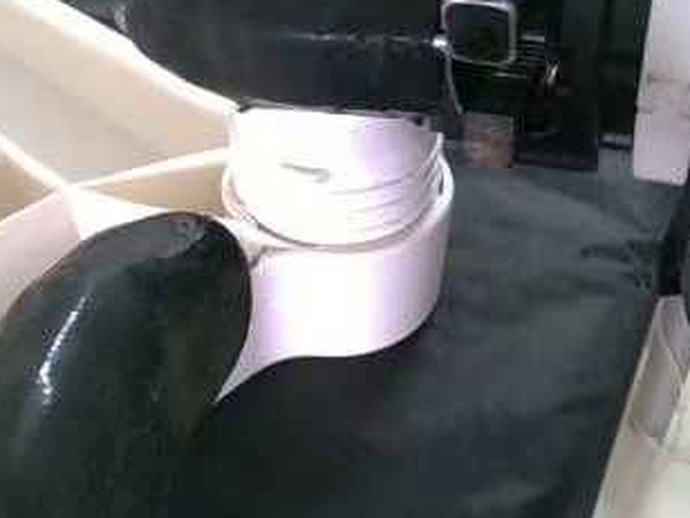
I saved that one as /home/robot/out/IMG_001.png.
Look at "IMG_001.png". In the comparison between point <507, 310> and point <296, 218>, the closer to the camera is point <296, 218>.
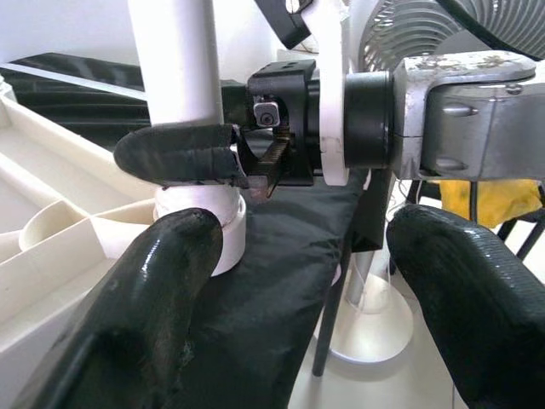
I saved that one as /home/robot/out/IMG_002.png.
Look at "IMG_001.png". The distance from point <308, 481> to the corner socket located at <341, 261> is 5cm.
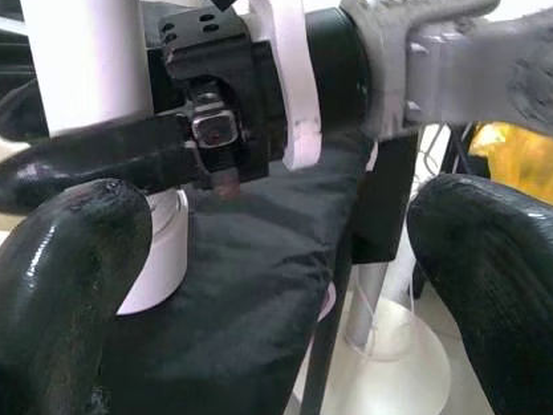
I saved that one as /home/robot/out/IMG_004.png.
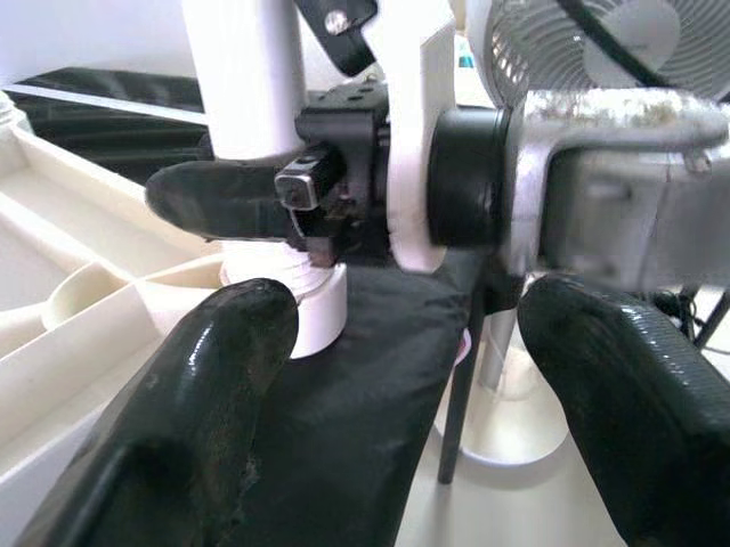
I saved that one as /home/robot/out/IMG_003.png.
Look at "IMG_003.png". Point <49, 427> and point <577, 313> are 20cm apart.
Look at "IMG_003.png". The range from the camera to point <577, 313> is 8cm.
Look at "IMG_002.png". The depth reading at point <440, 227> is 8cm.
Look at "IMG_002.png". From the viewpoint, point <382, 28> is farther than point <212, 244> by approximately 32cm.
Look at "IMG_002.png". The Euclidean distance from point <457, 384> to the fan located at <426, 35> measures 42cm.
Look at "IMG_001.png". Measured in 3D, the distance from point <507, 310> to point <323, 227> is 8cm.
